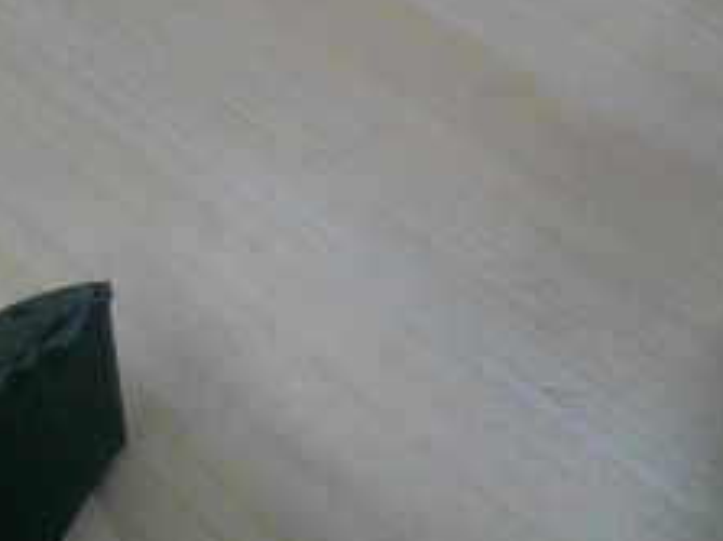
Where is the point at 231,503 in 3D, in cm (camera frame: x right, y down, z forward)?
(-1.8, 3.2, 9.8)

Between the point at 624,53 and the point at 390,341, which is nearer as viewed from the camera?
the point at 390,341

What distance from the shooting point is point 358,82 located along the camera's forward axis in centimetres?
12.7

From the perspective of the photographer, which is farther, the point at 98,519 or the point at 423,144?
the point at 423,144

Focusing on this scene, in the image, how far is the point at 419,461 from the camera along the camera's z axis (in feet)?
0.326

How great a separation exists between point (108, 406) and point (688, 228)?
0.298 ft

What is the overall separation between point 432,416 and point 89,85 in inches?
3.37

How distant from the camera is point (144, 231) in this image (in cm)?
11.6

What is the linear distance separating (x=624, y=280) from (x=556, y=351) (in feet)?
0.055

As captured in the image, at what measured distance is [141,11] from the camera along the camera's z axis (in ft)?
0.449

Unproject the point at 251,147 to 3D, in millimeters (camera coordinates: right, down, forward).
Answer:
(-19, -21, 123)

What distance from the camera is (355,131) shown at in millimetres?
123

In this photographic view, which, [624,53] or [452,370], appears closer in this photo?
[452,370]

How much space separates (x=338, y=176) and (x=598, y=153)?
0.147ft

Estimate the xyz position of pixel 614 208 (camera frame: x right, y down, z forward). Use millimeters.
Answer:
(42, -10, 115)

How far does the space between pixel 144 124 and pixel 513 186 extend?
0.215 feet

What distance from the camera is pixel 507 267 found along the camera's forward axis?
0.111 m

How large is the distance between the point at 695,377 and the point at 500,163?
0.151ft

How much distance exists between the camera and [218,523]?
97 mm

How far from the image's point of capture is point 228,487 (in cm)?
9.9

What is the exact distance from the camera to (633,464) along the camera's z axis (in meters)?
0.098
